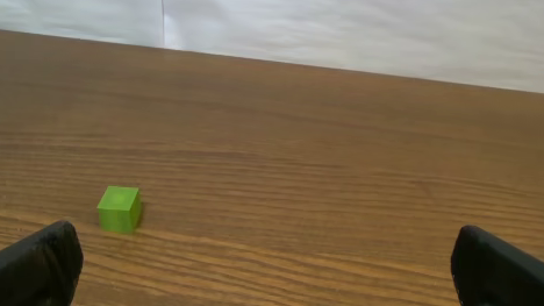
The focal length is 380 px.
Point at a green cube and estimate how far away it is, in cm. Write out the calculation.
Pixel: (120, 205)
Edge pixels: (119, 187), (119, 232)
Span in the image = 232 − 187 = 45 px
Physical span ≈ 3.6 cm
Depth = focal length × physical span ÷ span in the image = 380 × 3.6 ÷ 45 = 30.4 cm
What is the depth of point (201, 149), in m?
0.42
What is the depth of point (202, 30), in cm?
62.2
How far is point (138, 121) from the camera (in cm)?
45.6
